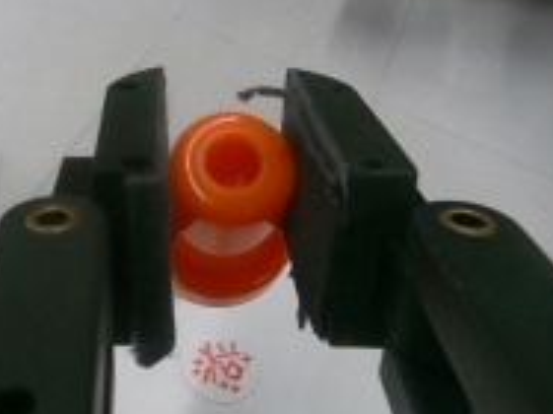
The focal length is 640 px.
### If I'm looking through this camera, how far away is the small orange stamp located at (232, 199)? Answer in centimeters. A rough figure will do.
Estimated at 10 centimeters.

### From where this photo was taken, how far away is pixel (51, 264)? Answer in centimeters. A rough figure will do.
Depth: 6 centimeters.

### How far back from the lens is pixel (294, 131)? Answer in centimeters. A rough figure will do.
I'd say 10 centimeters.

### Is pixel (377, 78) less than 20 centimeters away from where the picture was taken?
no

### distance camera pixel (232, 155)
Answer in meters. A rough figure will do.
Depth: 0.10 meters.

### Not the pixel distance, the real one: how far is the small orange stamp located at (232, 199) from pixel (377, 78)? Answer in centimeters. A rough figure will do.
They're about 20 centimeters apart.

